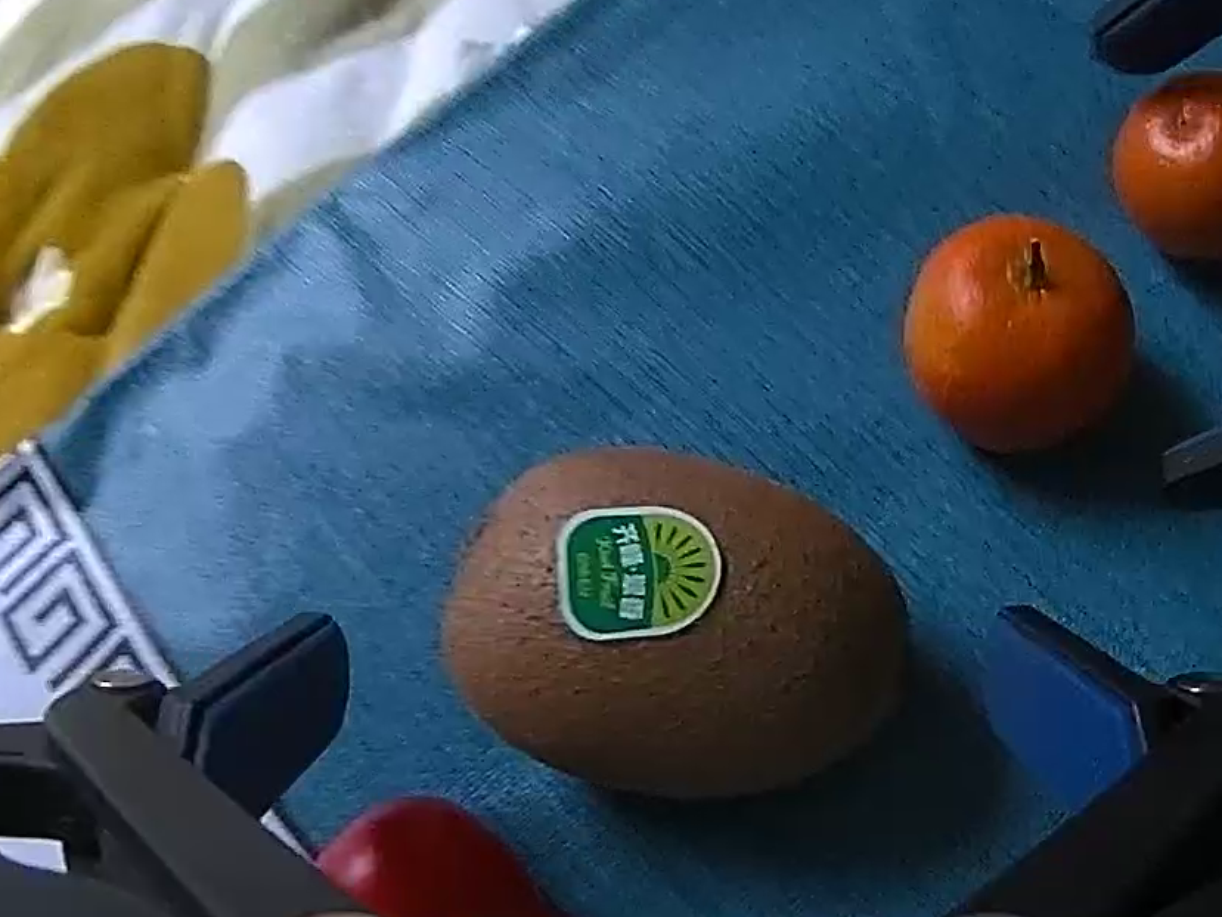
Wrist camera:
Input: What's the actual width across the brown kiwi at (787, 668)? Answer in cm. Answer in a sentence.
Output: The brown kiwi at (787, 668) is roughly 6.1 centimetres across.
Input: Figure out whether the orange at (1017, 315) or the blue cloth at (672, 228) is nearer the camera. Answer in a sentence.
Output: Of the blue cloth at (672, 228) and the orange at (1017, 315), the one in front from the camera's view is the orange.
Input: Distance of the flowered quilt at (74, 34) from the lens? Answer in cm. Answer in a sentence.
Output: The distance between the lens and the flowered quilt at (74, 34) is 55.9 centimetres.
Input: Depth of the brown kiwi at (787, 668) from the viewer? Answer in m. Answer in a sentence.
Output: The distance from the camera to the brown kiwi at (787, 668) is 0.133 metres.
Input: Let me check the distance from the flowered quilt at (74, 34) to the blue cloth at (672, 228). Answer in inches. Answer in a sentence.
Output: The distance of the flowered quilt at (74, 34) from the blue cloth at (672, 228) is about 20.4 inches.
